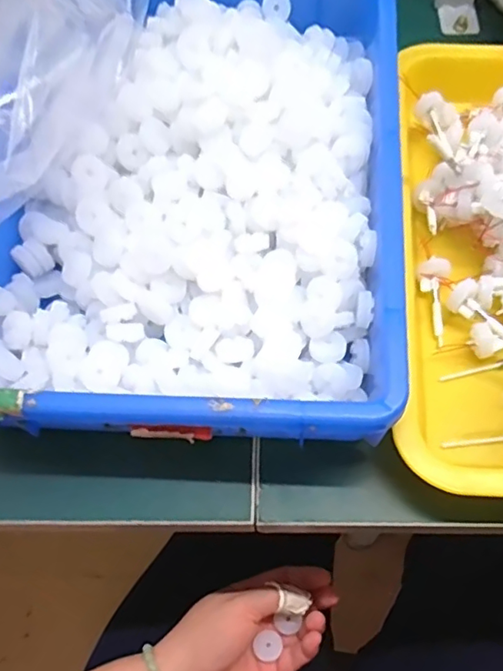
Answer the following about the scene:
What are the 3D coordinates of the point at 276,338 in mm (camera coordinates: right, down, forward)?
(14, 3, 319)

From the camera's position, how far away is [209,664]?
0.33m

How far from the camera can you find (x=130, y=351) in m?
0.33

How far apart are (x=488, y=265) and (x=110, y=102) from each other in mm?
254

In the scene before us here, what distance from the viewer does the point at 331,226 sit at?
1.110ft

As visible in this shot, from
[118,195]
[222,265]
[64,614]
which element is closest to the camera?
[222,265]

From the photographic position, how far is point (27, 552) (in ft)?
3.20

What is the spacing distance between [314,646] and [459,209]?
0.987 ft

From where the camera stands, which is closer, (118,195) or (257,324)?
(257,324)

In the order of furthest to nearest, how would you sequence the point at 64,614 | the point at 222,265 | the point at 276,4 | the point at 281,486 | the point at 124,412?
1. the point at 64,614
2. the point at 276,4
3. the point at 222,265
4. the point at 281,486
5. the point at 124,412

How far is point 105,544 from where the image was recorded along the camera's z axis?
0.97 metres

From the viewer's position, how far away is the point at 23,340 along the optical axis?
0.32m

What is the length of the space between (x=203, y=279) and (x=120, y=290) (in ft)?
0.16

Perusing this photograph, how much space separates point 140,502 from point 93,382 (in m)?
0.07

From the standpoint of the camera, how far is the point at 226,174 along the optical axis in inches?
14.29

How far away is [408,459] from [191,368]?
12.8 cm

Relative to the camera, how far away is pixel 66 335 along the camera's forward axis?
1.068 feet

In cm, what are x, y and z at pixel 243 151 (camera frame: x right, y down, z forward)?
(-0.4, -10.7, 37.0)

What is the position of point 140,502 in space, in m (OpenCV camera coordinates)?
(-0.062, 0.095, 0.309)

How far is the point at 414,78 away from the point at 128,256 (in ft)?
0.79

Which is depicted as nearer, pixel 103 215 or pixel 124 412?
pixel 124 412

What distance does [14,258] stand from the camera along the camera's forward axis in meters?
0.37
